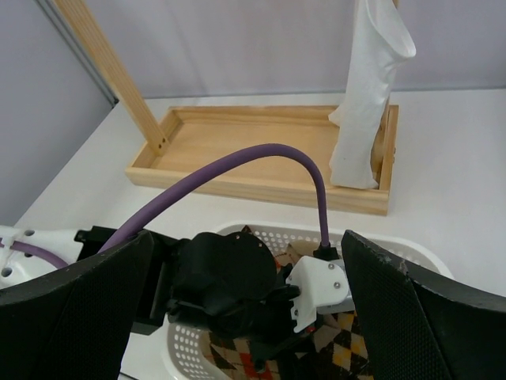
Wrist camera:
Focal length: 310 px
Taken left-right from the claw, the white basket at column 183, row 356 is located 0.090m left.
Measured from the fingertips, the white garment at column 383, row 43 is 0.254m away.
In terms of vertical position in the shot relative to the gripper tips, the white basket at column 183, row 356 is further down.
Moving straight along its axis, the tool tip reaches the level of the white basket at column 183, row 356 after 0.017m.
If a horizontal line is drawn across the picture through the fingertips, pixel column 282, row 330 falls below it.
